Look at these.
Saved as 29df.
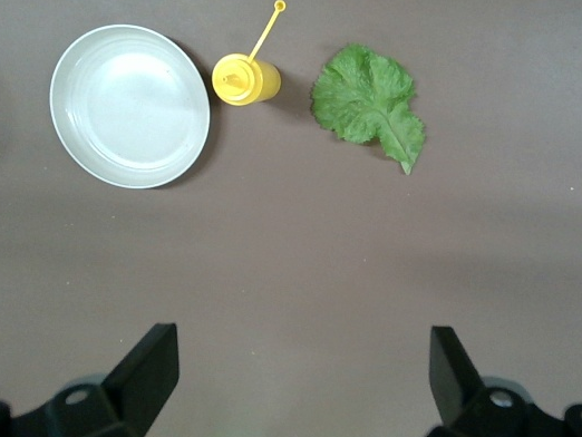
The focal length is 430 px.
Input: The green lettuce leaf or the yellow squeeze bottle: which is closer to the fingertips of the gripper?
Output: the yellow squeeze bottle
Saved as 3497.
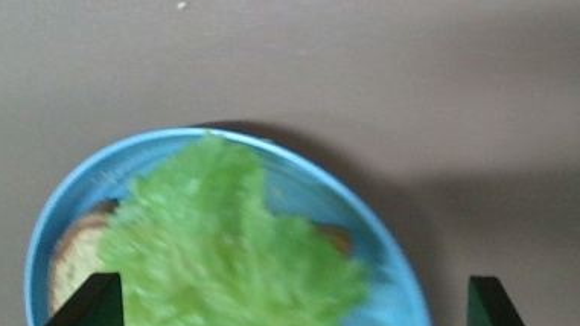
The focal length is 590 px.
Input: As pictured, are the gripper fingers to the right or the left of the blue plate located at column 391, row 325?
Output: left
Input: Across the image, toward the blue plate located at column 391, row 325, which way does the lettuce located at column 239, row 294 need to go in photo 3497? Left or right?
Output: right
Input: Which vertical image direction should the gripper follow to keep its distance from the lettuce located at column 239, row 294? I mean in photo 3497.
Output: up
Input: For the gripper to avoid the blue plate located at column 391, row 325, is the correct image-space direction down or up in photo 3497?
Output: up
